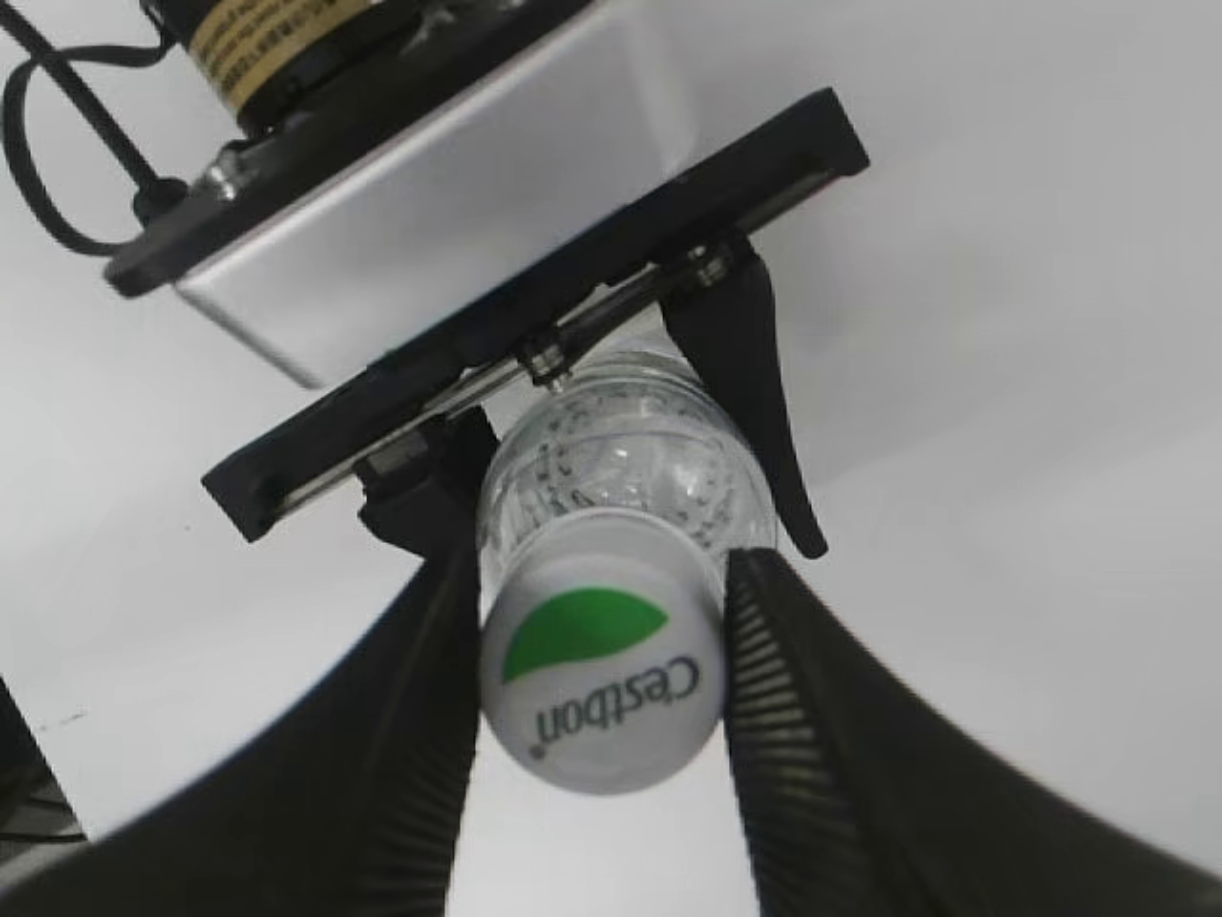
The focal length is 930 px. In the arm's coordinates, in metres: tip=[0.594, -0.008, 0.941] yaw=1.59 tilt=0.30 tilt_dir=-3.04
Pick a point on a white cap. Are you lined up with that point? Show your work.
White cap: at (604, 663)
Spot straight below the gripper: (606, 620)
Offset right in the image ≈ 0.000 m
Offset up in the image ≈ 0.000 m
Image right, in the arm's axes = (cos(yaw), sin(yaw)) = (cos(1.59), sin(1.59)) = (-0.019, 1.000)
Image up, in the arm's axes = (-sin(yaw), cos(yaw)) = (-1.000, -0.019)
Move = offset right × image right + offset up × image up = 0.000 × (-0.019, 1.000) + 0.000 × (-1.000, -0.019) = (0.000, 0.000) m
Target = tip + move = (0.594, -0.008) + (0.000, 0.000) = (0.594, -0.008) m
Length of the move = √(0.000² + 0.000²) = 0.000 m
Lined up (within 0.02 m)? 0.000 < 0.02, so yes
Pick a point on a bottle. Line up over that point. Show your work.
Bottle: at (625, 486)
Spot straight below the gripper: (606, 620)
Offset right in the image ≈ 0.003 m
Offset up in the image ≈ 0.009 m
Image right, in the arm's axes = (cos(yaw), sin(yaw)) = (cos(1.59), sin(1.59)) = (-0.019, 1.000)
Image up, in the arm's axes = (-sin(yaw), cos(yaw)) = (-1.000, -0.019)
Move = offset right × image right + offset up × image up = 0.003 × (-0.019, 1.000) + 0.009 × (-1.000, -0.019) = (-0.009, 0.003) m
Target = tip + move = (0.594, -0.008) + (-0.009, 0.003) = (0.585, -0.005) m
Length of the move = √((-0.009)² + 0.003²) = 0.009 m
Already lined up (within 0.02 m)? 0.009 < 0.02, so yes
